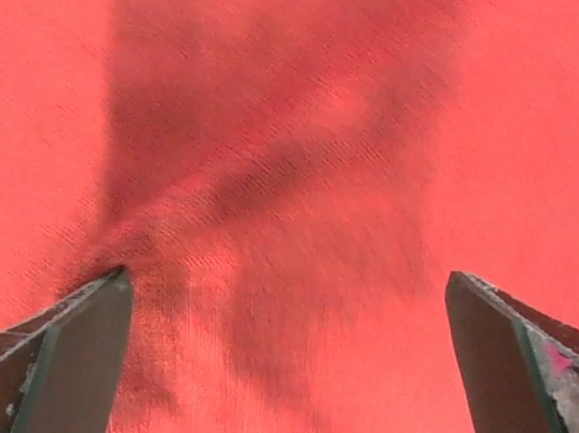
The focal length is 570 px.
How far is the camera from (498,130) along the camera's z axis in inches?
6.69

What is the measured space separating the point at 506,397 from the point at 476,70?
9.6cm

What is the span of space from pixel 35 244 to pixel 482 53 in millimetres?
137

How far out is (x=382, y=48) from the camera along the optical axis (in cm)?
15.9

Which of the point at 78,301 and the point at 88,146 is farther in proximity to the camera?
the point at 88,146

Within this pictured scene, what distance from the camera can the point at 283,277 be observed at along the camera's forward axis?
0.552 ft

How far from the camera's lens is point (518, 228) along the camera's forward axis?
0.178 m

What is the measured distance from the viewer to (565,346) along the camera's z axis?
94 mm

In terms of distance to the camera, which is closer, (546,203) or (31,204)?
(31,204)

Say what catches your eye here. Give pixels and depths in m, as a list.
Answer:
- napkin [312,75]: 0.156 m

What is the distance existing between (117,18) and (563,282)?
6.20 inches

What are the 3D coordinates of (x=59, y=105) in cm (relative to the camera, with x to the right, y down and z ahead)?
(-6.0, -2.9, 14.9)

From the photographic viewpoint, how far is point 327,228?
0.168m

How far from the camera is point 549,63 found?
0.168 metres

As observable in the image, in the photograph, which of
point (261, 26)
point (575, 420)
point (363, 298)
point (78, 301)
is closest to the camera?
point (575, 420)

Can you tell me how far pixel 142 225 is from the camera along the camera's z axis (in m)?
0.159

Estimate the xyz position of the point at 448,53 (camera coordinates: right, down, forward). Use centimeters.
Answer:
(4.6, -4.7, 16.2)

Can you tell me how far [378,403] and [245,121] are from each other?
0.100m
